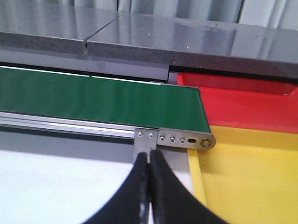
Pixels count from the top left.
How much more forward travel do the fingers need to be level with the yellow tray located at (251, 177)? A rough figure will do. 19 cm
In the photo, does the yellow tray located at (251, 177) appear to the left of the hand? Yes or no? no
